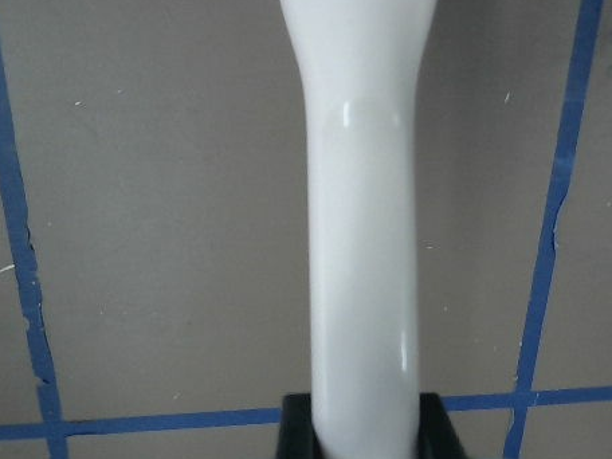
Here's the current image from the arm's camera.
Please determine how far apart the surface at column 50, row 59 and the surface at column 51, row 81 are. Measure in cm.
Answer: 0.9 cm or so.
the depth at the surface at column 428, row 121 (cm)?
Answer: It's 27.0 cm away.
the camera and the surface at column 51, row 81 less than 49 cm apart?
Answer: yes
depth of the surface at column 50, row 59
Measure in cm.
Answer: The surface at column 50, row 59 sits about 24.5 cm away.
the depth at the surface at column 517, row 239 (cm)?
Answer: Depth: 29.9 cm.
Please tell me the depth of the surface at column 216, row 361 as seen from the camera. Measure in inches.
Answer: About 12.3 in from the camera.
